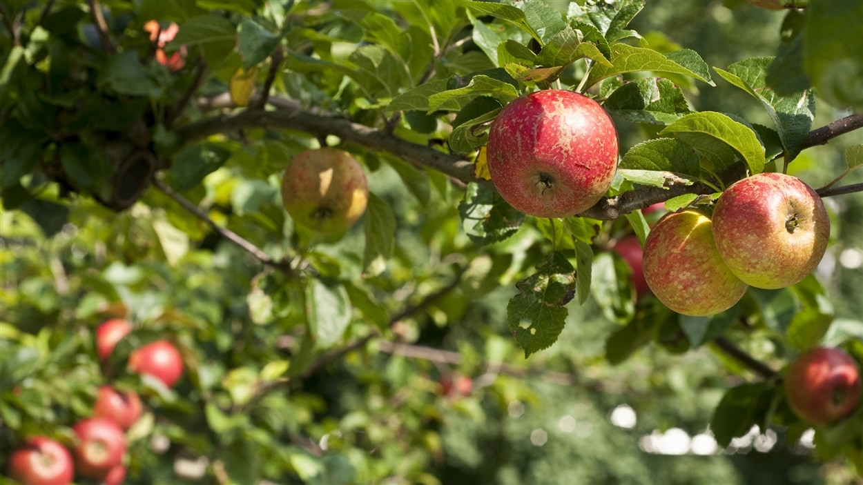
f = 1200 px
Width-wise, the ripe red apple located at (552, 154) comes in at 6.7 cm.
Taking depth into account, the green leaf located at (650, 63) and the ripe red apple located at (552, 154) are 6.9 cm apart.
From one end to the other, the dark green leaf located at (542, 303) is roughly 6.3 cm.
